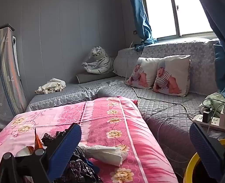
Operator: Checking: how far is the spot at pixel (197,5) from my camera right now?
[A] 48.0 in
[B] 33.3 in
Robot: A
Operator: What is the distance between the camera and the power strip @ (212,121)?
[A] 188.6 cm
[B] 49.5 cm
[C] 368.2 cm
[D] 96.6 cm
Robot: B
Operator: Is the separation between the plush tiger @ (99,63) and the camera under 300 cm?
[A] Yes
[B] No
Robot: A
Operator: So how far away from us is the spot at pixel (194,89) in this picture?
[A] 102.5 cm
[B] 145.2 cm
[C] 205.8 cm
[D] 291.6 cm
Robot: A
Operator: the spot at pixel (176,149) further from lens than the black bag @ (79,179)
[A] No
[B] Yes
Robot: B
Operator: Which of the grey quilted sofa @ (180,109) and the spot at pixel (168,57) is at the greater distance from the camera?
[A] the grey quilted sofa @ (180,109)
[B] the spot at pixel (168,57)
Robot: B
